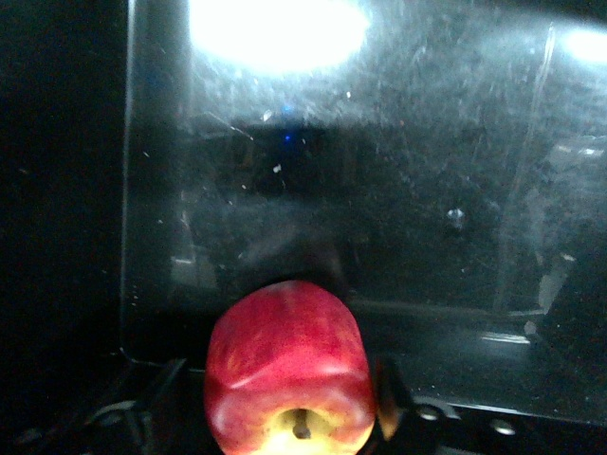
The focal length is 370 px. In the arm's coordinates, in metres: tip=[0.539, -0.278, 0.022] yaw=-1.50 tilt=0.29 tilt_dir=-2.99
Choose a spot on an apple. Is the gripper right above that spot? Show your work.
Apple: at (288, 370)
Where the gripper would land: (283, 370)
Gap right in the picture: about 0.004 m
Gap up in the picture: about 0.029 m
Picture right, in the arm's axes = (cos(yaw), sin(yaw)) = (cos(-1.50), sin(-1.50)) = (0.071, -0.997)
Picture up, in the arm's axes = (-sin(yaw), cos(yaw)) = (0.997, 0.071)
Move = gap right * picture right + gap up * picture up = 0.004 * (0.071, -0.997) + 0.029 * (0.997, 0.071) = (0.029, -0.002) m
New position = tip + move = (0.539, -0.278) + (0.029, -0.002) = (0.568, -0.280) m
Distance to move = sqrt(0.029^2 + (-0.002)^2) = 0.029 m
Lined up (within 0.02 m)? 0.029 >= 0.02, so no
